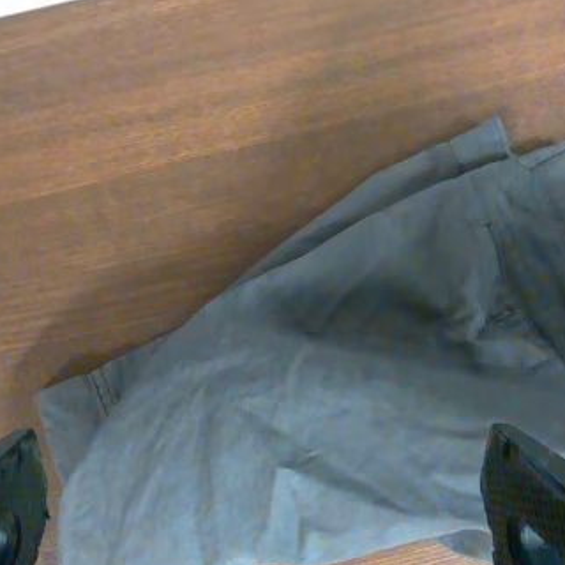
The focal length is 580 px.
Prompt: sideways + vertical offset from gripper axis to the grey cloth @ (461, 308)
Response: Right by 12.4 cm and down by 11.8 cm.

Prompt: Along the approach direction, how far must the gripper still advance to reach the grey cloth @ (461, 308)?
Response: Roughly 24.3 cm.

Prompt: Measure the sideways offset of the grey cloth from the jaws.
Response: Right by 12.4 cm.

